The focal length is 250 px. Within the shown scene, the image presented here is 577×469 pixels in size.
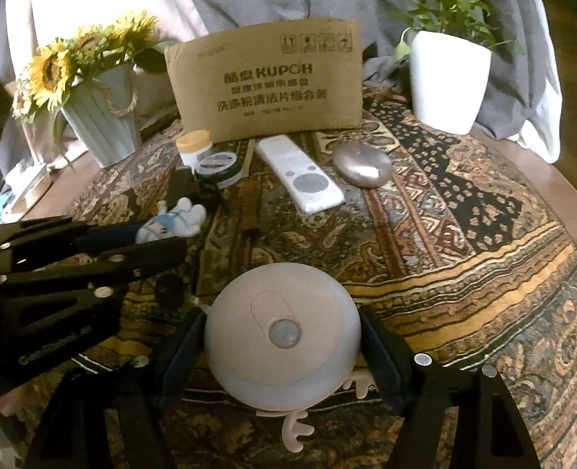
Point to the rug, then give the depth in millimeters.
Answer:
(458, 228), 167 millimeters

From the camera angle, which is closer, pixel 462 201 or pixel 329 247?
pixel 329 247

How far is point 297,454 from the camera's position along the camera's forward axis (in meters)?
0.08

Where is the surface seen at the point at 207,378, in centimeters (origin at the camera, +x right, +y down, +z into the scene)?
(-4.2, 7.5, 11.0)

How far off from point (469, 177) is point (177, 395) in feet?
0.99

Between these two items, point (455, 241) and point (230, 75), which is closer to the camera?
point (455, 241)

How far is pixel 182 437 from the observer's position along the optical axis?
0.09 m

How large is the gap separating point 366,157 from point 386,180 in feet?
0.09

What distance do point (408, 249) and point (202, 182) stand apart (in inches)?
6.97

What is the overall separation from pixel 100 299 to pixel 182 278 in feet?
0.30

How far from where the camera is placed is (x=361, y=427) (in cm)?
8.7

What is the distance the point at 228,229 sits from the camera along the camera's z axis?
0.19 m

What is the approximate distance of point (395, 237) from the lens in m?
0.17

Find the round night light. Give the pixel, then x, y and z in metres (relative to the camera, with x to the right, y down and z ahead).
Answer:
(281,342), at (-0.002, 0.037, 0.081)

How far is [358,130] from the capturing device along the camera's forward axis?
0.991 ft

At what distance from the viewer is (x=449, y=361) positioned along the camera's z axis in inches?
3.97

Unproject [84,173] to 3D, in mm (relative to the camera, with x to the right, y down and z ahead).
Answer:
(-389, -121, 352)

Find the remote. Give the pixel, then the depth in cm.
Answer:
(304, 175), 21.3 cm

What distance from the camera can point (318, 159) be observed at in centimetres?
25.3

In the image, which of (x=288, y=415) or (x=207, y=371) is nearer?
(x=288, y=415)
